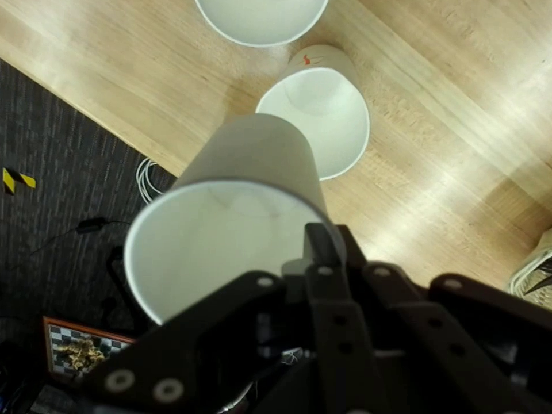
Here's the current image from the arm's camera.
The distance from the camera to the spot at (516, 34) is 30.4 centimeters.
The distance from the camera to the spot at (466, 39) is 31.1 centimeters.
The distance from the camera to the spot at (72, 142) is 160.7 centimeters.
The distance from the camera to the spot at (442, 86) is 33.3 centimeters.
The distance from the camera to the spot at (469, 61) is 31.9 centimeters.
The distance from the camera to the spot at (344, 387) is 7.4 centimeters.
